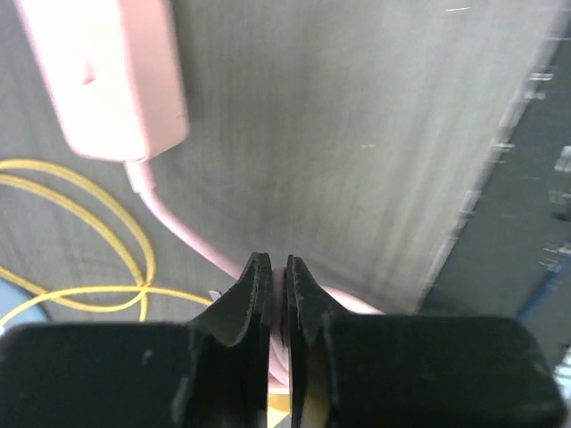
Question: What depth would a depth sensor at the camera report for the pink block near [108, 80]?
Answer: 130 mm

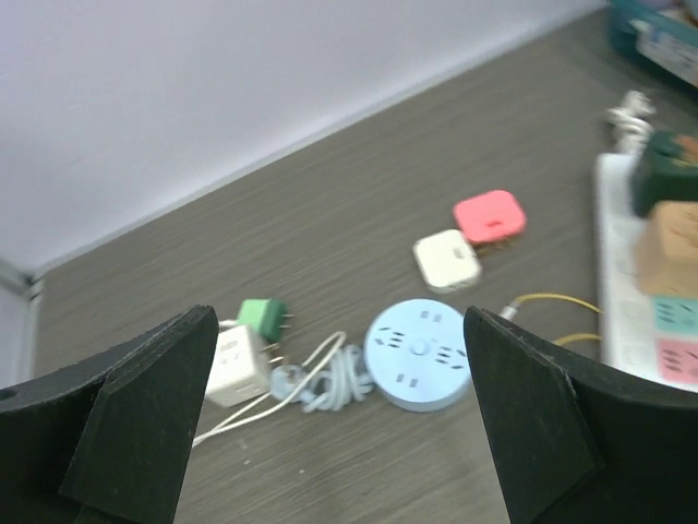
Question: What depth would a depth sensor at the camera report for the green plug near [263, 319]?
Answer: 448 mm

